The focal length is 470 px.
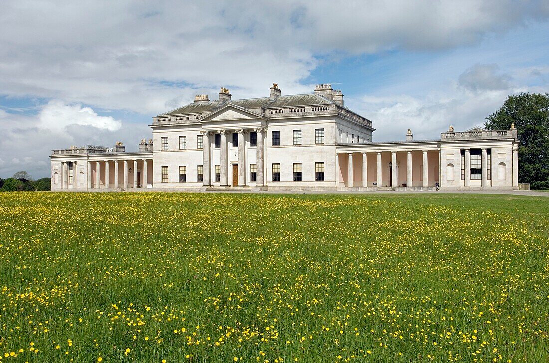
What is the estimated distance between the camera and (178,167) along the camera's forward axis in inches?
2734

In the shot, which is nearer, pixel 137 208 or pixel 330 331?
pixel 330 331

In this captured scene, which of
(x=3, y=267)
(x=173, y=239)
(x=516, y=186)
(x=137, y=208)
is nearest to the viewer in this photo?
(x=3, y=267)

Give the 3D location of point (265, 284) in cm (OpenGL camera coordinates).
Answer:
(-18, -207, -942)

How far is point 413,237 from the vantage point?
14.9 m

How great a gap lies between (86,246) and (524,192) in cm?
4731

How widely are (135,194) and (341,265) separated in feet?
124

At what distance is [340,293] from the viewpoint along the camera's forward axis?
892cm

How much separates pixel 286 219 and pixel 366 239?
5889 millimetres

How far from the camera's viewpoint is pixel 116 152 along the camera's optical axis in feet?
255

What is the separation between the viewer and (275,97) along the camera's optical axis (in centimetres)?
6831

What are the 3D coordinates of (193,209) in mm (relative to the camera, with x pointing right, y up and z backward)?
(-4289, -1474, -25016)

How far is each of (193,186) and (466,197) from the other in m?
40.2

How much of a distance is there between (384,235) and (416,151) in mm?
47872

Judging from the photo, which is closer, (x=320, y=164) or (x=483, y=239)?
(x=483, y=239)

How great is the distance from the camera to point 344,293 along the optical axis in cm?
891

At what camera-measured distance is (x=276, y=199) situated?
114 feet

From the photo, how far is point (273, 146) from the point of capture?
63.9 m

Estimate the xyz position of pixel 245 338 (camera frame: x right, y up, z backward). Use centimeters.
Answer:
(-42, -226, -675)

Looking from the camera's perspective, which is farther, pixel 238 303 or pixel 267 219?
pixel 267 219

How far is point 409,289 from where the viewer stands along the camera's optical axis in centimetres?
929

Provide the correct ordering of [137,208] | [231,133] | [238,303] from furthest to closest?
1. [231,133]
2. [137,208]
3. [238,303]

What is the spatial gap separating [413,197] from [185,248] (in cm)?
3095
